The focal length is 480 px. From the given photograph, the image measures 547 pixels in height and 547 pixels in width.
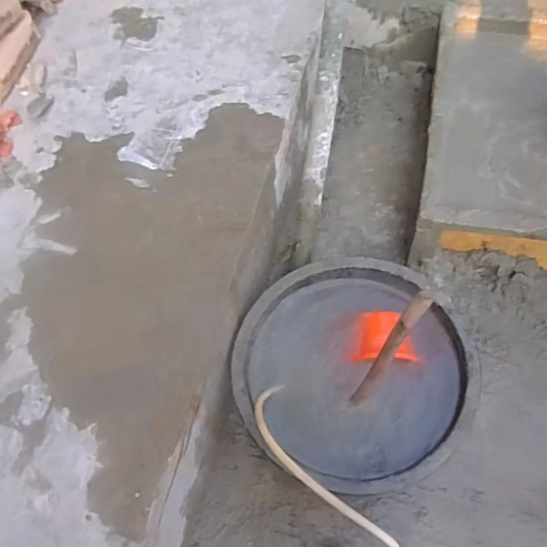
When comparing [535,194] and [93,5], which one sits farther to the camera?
[93,5]

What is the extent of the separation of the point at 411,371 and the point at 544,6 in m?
1.532

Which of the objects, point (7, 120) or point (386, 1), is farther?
point (386, 1)

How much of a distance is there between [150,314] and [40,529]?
0.550 metres

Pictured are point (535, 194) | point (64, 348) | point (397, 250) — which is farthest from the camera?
point (397, 250)

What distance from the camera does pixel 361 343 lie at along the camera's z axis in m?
1.369

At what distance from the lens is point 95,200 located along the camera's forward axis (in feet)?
4.825

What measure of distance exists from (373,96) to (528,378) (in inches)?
49.55

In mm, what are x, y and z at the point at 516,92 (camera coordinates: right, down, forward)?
(807, -582, 1663)

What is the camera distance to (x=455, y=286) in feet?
5.379

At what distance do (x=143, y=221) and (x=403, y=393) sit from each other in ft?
2.860

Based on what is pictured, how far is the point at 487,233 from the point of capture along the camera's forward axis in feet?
4.713

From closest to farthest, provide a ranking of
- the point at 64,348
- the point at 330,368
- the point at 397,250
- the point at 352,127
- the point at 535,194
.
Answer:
the point at 64,348 → the point at 330,368 → the point at 535,194 → the point at 397,250 → the point at 352,127

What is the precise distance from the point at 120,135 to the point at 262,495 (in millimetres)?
1186

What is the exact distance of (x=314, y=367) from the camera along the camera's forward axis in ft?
4.488

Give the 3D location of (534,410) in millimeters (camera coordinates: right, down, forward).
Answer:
(826, 437, 1443)

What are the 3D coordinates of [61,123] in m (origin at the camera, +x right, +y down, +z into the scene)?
(-0.649, -0.444, 1.599)

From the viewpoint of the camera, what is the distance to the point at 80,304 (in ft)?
4.189

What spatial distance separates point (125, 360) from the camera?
47.82 inches

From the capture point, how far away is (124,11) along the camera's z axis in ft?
5.994

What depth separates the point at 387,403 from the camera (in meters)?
1.256

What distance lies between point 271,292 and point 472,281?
70.3cm
